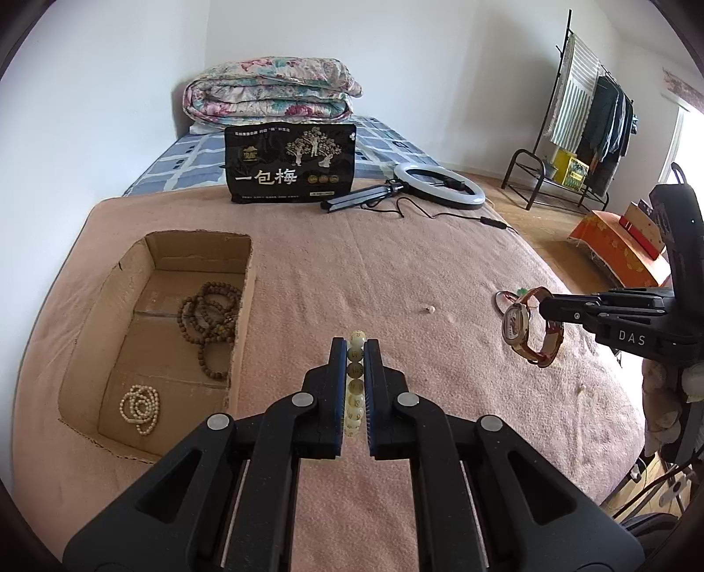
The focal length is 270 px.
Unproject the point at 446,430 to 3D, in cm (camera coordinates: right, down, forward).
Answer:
(2.6, 4.3, 6.4)

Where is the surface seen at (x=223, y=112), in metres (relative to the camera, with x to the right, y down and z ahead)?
(-0.514, -0.653, 0.842)

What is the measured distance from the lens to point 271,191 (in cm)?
47.4

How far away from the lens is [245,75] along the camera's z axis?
768mm

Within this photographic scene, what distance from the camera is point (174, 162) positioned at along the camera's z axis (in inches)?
26.08

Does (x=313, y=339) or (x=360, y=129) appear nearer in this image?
(x=313, y=339)

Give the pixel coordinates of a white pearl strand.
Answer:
(141,407)

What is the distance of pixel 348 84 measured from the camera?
90.2 cm

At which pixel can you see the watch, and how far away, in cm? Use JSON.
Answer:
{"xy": [523, 328], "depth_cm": 16.9}

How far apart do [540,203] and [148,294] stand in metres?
2.448

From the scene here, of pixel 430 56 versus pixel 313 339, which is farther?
pixel 430 56

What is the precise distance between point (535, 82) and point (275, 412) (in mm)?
2571

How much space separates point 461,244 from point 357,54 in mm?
1424

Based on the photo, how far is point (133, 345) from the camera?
225 millimetres

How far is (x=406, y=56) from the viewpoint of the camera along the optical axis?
4.021ft

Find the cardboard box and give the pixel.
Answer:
(110, 308)

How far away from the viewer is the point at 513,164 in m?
1.685

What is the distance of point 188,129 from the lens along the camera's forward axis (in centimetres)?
96.8

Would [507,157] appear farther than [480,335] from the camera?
Yes

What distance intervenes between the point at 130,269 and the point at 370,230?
0.377 metres

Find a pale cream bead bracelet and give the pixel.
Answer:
(355, 383)
